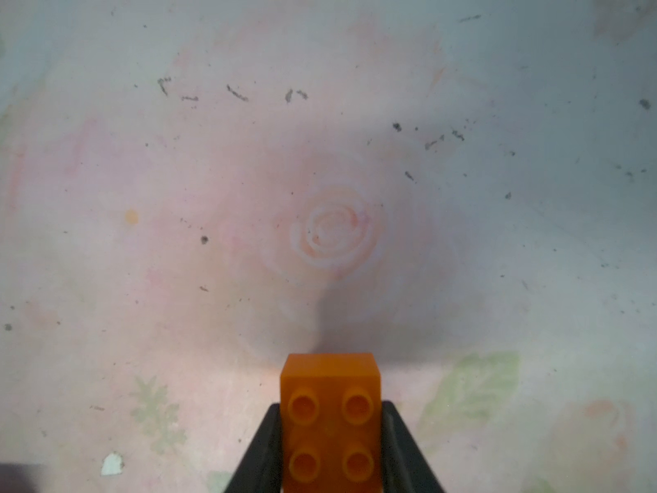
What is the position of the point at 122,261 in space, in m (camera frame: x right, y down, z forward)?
(-0.092, 0.006, 0.123)

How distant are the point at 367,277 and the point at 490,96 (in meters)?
0.09

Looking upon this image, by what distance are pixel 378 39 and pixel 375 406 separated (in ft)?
0.44

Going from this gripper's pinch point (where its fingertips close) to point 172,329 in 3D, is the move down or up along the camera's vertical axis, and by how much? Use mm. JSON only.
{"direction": "up", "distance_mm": 18}

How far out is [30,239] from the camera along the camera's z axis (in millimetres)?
122

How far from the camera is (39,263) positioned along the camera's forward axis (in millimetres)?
122

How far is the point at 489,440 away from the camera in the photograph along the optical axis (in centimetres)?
12.7

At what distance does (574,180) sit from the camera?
125 millimetres

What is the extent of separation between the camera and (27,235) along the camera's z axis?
122 mm

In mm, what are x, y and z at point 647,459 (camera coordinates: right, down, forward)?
(150, 93, 128)

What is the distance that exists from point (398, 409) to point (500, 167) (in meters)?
0.11

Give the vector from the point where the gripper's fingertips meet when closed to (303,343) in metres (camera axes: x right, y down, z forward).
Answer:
(-0.011, -0.012, 0.031)

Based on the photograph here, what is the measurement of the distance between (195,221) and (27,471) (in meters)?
0.14

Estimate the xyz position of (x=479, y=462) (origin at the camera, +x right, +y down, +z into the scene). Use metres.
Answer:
(0.070, 0.094, 0.127)

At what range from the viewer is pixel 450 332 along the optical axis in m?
0.13

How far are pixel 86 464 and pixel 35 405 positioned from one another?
0.113ft

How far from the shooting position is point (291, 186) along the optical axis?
0.12 m

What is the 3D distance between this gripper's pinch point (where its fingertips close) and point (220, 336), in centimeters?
5.9

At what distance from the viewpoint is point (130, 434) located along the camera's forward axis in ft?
0.41

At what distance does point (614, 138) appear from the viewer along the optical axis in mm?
125

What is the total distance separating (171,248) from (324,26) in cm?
11.2

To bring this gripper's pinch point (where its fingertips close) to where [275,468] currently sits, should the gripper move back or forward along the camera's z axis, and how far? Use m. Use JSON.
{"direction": "back", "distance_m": 0.018}
